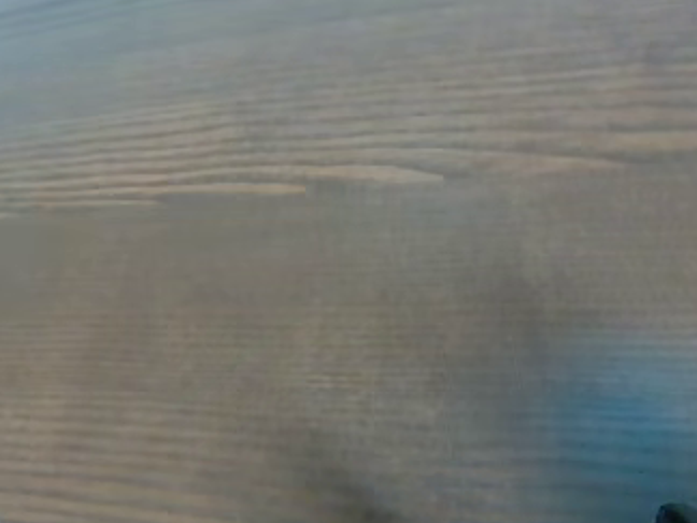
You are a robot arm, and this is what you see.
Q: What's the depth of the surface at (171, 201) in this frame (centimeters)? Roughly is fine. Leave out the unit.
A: 34
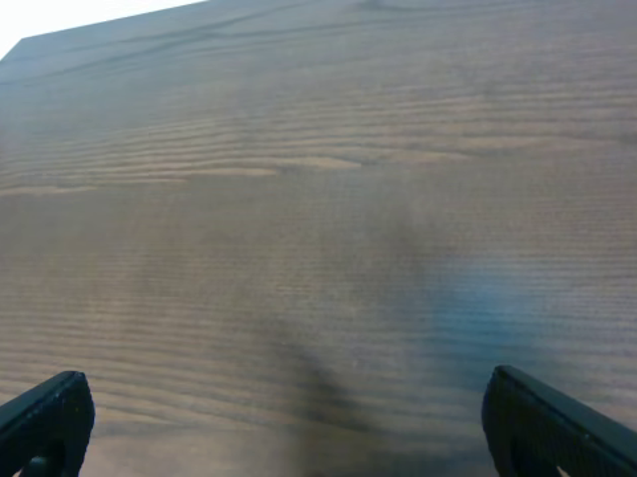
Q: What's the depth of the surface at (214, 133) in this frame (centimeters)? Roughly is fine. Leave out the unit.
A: 36
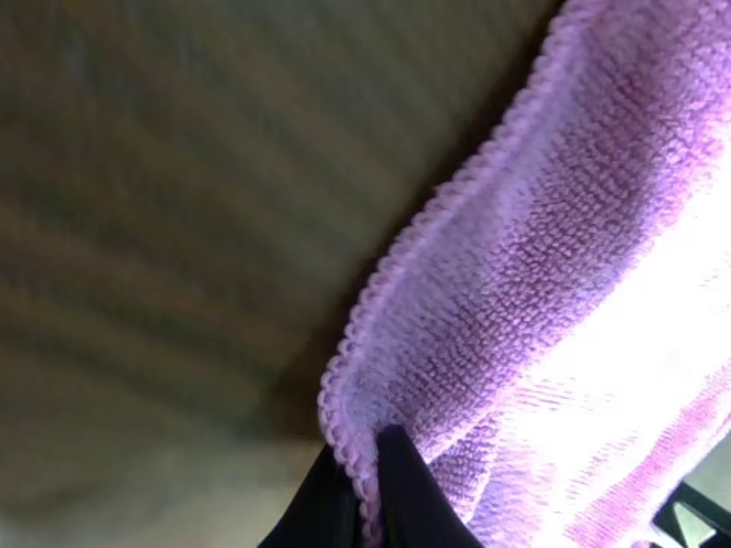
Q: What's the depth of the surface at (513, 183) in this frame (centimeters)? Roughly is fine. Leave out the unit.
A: 9
